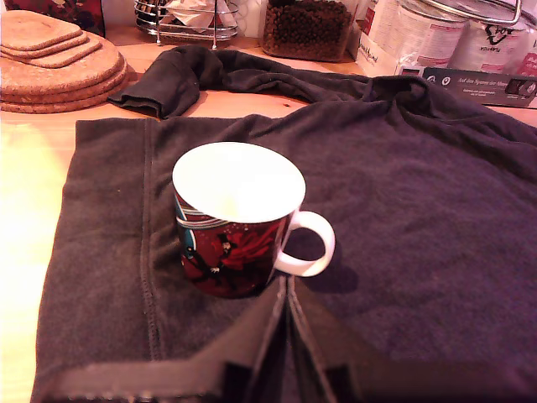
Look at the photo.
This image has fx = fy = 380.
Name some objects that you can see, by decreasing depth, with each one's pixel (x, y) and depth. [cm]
- coffee bean container: [318, 30]; 63.8 cm
- white can: [379, 15]; 60.4 cm
- chrome wire basket: [149, 14]; 58.8 cm
- white can: [482, 46]; 55.6 cm
- white can: [422, 34]; 53.0 cm
- round cork trivet: [81, 39]; 47.2 cm
- round cork trivet: [22, 30]; 44.7 cm
- round cork trivet: [62, 59]; 43.5 cm
- round cork trivet: [70, 106]; 41.7 cm
- round cork trivet: [17, 77]; 40.0 cm
- red mug: [237, 205]; 27.8 cm

